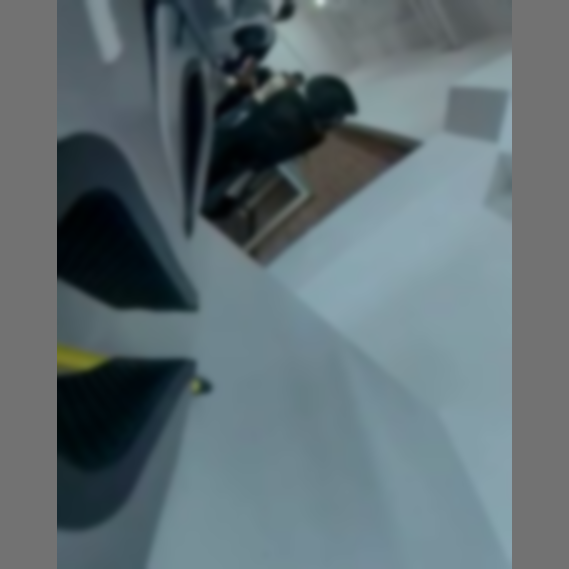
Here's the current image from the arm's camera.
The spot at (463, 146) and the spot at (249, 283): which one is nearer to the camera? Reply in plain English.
It looks like the spot at (249, 283) is nearer.
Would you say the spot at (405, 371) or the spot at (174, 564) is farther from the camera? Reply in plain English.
The spot at (405, 371), it's more distant.
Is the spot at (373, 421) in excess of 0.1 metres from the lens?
yes
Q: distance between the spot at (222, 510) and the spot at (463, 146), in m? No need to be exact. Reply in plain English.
Around 1.31 metres, point to point.
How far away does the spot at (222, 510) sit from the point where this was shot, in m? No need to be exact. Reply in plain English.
Roughly 0.11 metres from the viewpoint.
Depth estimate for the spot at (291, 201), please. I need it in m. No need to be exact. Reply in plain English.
I'd estimate 2.35 metres.
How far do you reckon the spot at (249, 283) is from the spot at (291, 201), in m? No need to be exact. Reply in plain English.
It's about 2.14 metres.
